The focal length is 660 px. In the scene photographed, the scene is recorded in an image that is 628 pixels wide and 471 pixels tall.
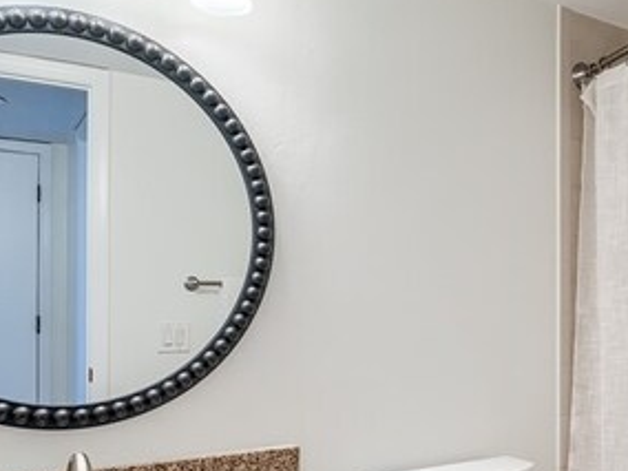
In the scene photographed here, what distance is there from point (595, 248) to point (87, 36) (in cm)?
143

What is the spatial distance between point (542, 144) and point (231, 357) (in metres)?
1.16

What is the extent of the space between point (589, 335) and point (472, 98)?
0.80 meters

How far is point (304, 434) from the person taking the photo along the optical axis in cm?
163

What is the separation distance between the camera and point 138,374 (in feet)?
4.90

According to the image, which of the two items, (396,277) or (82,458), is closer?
(82,458)

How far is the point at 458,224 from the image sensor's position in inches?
73.6

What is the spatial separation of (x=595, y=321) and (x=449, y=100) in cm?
79

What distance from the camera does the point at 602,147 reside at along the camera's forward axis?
6.31ft

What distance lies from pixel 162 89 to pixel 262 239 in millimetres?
383

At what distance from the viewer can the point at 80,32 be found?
1530 mm

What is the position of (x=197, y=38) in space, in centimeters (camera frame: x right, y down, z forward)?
(-24, -43, 163)

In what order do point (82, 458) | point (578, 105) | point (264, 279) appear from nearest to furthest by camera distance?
point (82, 458) → point (264, 279) → point (578, 105)

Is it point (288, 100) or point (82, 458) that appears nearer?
point (82, 458)

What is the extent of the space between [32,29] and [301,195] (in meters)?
0.63

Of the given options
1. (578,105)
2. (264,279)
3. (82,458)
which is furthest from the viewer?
(578,105)

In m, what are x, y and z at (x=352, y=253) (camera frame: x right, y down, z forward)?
(0.11, 0.05, 1.73)

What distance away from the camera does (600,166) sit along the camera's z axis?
1.92 metres

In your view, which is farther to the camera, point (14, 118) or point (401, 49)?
point (401, 49)

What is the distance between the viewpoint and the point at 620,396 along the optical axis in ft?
5.77

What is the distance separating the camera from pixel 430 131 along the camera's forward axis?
186cm

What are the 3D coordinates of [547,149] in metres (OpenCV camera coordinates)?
(0.74, -0.27, 2.03)

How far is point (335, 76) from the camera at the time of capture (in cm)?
176
